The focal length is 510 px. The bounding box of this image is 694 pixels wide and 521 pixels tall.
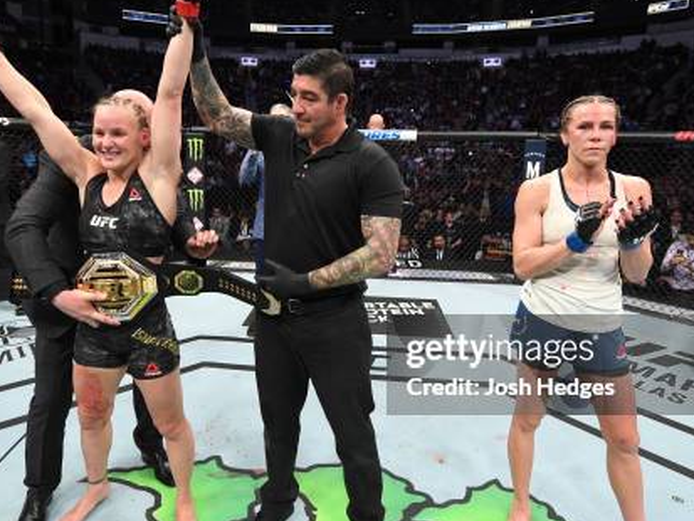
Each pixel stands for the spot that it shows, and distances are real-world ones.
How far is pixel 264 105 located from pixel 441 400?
2045 cm

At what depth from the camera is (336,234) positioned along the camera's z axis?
173cm

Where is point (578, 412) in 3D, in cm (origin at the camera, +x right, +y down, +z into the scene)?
(138, 92, 325)

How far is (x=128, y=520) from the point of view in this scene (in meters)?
2.07

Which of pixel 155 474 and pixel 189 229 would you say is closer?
pixel 189 229

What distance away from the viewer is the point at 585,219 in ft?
5.46

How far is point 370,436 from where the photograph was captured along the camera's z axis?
182 centimetres

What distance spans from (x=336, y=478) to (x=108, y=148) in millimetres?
1799

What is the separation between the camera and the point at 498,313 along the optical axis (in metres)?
4.98

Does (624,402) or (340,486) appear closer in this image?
(624,402)

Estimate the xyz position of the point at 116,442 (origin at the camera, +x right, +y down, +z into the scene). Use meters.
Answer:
(-1.23, 0.97, 2.60)

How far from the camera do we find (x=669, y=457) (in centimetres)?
285

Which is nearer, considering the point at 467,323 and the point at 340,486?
the point at 340,486

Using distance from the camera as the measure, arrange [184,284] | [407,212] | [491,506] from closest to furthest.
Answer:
[184,284], [491,506], [407,212]

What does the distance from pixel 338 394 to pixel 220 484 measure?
1.00 meters

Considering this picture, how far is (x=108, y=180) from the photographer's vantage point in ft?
5.72

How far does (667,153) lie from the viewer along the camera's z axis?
10644 millimetres

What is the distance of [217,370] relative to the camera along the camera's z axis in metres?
3.44

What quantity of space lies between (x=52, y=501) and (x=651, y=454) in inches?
117

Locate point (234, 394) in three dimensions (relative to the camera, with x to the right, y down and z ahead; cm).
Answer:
(-72, 84, 316)

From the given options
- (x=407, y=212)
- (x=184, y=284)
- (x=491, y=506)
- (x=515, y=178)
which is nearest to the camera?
(x=184, y=284)

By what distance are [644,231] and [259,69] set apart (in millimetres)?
23490

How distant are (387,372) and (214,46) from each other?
2252 centimetres
